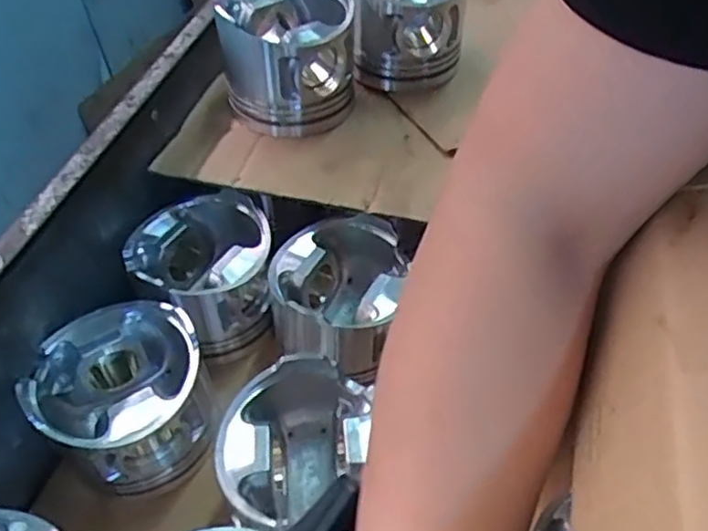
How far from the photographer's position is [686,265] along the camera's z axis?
9.34 inches

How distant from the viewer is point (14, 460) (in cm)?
46.8

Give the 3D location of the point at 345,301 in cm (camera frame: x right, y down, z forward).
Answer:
(-0.7, 3.0, 56.8)

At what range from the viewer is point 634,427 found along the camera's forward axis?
22.0cm

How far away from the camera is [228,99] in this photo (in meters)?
0.640

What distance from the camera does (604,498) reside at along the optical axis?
0.226 m

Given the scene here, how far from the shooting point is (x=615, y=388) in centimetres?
24.2

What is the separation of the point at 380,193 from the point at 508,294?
0.310 m

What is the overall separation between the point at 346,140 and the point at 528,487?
396 millimetres

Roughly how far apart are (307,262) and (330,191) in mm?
61

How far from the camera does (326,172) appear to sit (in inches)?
22.01

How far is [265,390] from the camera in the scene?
451mm

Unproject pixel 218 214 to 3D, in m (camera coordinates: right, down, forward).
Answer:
(-0.116, -0.043, 0.582)

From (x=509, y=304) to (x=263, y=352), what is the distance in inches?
14.37

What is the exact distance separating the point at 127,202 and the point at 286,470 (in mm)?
246

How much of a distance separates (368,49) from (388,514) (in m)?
0.487

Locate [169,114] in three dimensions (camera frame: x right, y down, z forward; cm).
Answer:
(-15.7, -12.9, 58.1)

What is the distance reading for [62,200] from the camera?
0.462 metres

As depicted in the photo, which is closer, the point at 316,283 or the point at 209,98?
the point at 316,283

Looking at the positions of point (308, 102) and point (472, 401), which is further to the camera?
point (308, 102)

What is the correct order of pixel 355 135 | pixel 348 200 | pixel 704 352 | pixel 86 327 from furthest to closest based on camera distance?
pixel 355 135 → pixel 348 200 → pixel 86 327 → pixel 704 352

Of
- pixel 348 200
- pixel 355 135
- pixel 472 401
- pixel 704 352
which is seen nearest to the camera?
pixel 704 352

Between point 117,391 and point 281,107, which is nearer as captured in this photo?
point 117,391
